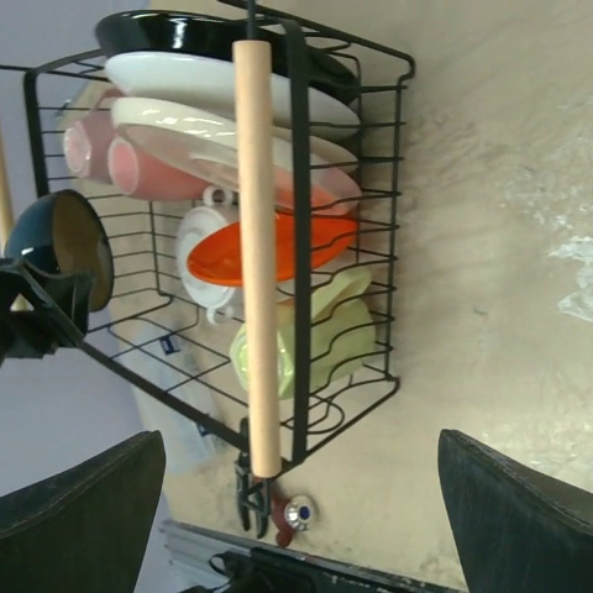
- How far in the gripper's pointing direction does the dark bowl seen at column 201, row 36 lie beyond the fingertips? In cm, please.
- 26.6 cm along the approach axis.
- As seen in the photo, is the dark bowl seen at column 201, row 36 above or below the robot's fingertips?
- In the photo, the dark bowl seen at column 201, row 36 is above the robot's fingertips.
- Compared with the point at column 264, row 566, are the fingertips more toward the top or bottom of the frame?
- The fingertips are closer to the top edge than the point at column 264, row 566.
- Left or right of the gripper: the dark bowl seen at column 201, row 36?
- Looks like left.
